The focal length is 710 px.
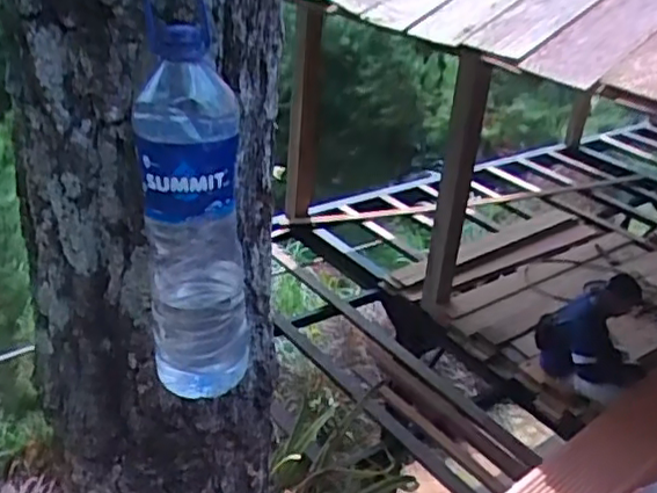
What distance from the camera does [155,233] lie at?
0.56 meters

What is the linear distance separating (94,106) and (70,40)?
5.4cm

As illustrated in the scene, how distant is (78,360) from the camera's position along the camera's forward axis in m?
0.70

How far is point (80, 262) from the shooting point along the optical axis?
647mm

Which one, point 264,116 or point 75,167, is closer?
point 75,167

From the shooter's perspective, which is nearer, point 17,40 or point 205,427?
point 17,40

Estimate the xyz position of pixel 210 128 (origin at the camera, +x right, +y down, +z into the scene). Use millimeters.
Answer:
(-88, -88, 529)

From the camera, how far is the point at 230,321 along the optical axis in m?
0.62

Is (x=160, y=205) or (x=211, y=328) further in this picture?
(x=211, y=328)

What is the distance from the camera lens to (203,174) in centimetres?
53.1

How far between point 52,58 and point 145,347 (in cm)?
27.4

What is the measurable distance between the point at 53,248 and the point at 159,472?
270 mm

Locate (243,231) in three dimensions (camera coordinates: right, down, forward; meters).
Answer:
(-0.084, -0.015, 0.704)

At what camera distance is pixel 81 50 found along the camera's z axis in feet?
1.83

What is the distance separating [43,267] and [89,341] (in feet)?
0.28

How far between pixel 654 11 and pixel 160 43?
53.6cm

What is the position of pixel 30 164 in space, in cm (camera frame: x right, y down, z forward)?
(-26.9, -7.4, 63.9)

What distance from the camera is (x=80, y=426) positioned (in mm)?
703

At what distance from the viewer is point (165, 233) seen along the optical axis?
55.4cm

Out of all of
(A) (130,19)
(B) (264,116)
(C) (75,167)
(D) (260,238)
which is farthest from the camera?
(D) (260,238)

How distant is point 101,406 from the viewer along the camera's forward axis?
0.69 m

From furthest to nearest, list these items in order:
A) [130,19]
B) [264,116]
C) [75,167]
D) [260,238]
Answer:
1. [260,238]
2. [264,116]
3. [75,167]
4. [130,19]

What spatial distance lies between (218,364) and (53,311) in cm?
18.8
